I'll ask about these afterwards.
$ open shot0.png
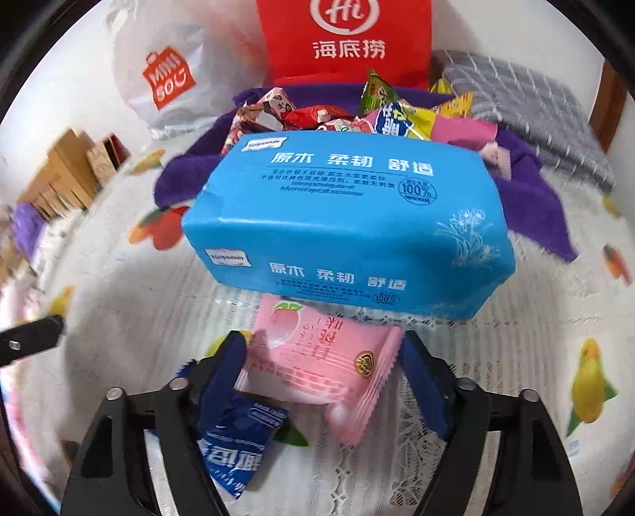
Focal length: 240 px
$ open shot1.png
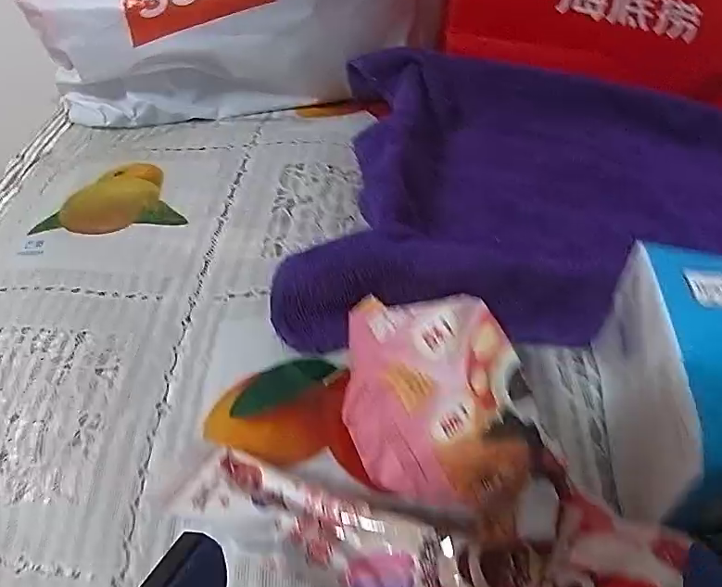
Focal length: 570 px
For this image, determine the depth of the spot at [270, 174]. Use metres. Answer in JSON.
{"result_m": 0.299}
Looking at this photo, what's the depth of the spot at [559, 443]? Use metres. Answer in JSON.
{"result_m": 0.183}
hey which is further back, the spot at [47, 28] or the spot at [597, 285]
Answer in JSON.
{"result": "spot at [47, 28]"}
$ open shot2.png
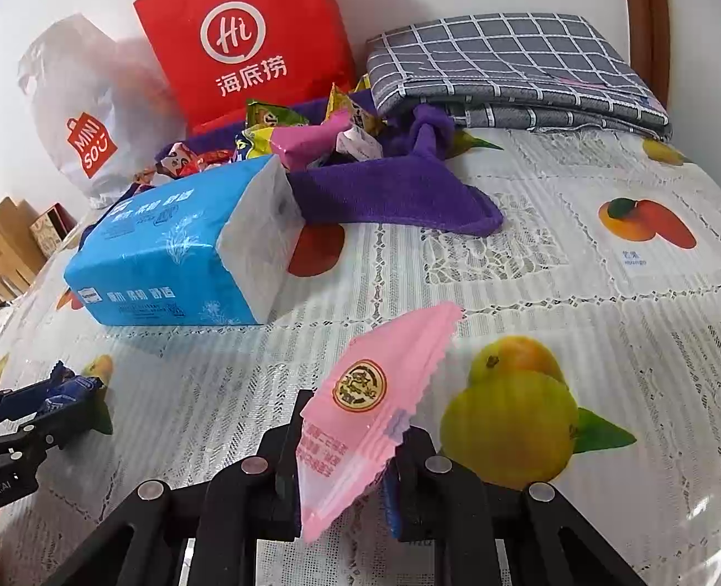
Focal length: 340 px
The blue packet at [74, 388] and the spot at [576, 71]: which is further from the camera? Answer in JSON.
{"result": "spot at [576, 71]"}
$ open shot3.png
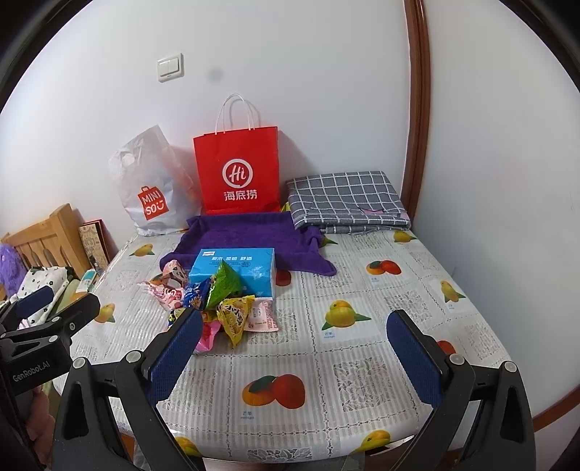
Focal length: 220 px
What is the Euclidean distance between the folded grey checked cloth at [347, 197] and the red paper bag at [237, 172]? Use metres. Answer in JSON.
{"result_m": 0.334}
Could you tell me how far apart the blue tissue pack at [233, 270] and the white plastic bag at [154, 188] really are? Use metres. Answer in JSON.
{"result_m": 0.392}
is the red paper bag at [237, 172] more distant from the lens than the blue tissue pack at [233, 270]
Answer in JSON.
{"result": true}
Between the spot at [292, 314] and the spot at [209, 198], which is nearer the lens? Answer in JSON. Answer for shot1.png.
{"result": "spot at [292, 314]"}
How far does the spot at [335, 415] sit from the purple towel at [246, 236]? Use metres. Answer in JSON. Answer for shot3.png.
{"result_m": 0.476}
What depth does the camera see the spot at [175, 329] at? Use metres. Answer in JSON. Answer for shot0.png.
{"result_m": 0.134}
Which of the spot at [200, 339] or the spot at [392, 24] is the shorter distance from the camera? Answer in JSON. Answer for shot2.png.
{"result": "spot at [200, 339]"}
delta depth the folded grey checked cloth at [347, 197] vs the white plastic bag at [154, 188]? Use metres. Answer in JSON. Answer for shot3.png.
{"result_m": 0.133}
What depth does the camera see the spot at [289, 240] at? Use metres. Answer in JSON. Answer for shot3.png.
{"result_m": 0.565}
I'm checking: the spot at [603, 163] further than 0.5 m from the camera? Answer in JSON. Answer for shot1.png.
{"result": false}
